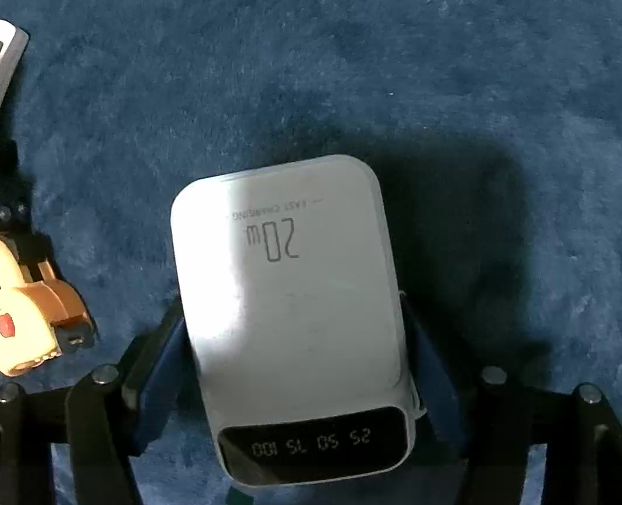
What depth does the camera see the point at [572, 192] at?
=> I'd say 11.4 centimetres.
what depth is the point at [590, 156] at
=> Looks like 11.1 centimetres.
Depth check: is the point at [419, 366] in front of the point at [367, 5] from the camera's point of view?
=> Yes.
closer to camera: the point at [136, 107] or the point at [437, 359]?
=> I'd say the point at [437, 359].
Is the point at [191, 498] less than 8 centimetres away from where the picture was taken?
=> No.
